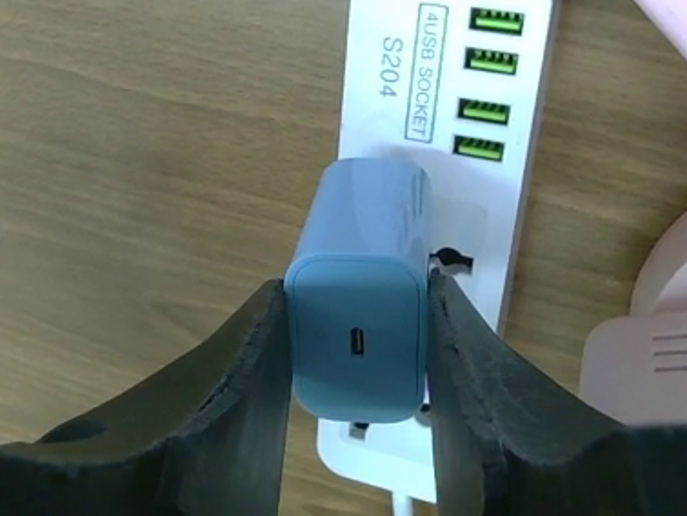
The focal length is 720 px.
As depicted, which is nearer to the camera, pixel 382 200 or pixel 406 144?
pixel 382 200

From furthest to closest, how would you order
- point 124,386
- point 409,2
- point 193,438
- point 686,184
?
point 124,386 → point 686,184 → point 409,2 → point 193,438

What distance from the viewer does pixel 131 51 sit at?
9.14 inches

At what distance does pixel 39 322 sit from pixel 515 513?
0.289m

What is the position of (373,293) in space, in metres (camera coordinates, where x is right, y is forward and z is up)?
(0.006, 0.132, -0.006)

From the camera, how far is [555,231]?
20.9 cm

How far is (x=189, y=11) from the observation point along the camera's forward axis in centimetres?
22.0

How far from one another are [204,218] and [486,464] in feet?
0.730

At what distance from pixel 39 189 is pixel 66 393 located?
8.7 cm

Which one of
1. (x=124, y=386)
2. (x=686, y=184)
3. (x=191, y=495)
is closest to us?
(x=191, y=495)

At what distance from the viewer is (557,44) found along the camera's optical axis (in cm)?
18.9

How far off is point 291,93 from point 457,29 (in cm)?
6.8

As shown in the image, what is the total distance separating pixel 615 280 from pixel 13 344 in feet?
0.768

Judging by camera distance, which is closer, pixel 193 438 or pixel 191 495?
pixel 191 495

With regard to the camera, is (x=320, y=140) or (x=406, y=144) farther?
(x=320, y=140)

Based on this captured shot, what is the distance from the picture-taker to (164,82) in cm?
23.3

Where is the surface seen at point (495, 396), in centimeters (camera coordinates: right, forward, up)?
(1.8, 8.5, -1.6)

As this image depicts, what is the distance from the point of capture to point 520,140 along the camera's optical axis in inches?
6.82

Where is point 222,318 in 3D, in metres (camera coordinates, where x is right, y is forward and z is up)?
(-0.043, 0.261, -0.021)

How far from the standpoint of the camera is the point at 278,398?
0.089 m

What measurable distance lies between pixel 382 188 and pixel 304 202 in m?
0.077

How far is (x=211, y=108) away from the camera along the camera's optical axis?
0.230 m

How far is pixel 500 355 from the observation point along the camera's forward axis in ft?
0.334
